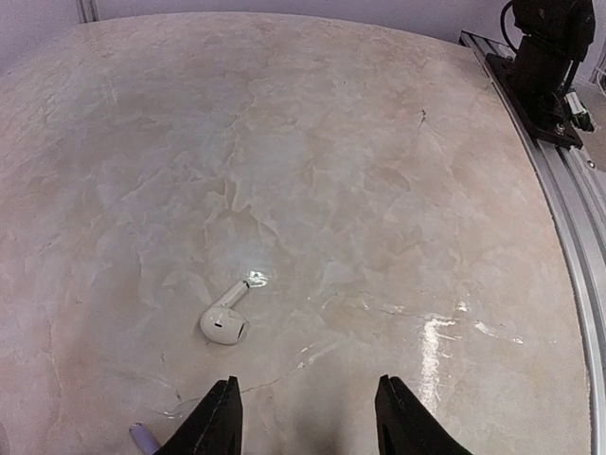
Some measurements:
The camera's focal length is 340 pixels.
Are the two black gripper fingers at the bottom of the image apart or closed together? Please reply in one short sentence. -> The gripper fingers are apart.
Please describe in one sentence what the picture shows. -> A white earbud lies on a glossy, marble-patterned surface in front of two black gripper fingers, with a purple object partly visible at the bottom and a metal rail along the right side.
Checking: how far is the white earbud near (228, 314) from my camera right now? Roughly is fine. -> 13cm
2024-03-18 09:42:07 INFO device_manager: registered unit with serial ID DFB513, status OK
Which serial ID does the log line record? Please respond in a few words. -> Serial ID DFB513
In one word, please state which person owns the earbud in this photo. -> Unknowable
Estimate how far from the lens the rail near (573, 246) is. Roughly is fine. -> 17cm
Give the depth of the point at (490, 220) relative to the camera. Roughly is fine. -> 19cm
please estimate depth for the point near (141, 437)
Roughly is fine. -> 10cm
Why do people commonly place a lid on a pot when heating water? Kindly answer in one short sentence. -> A lid retains heat, so the water boils sooner.
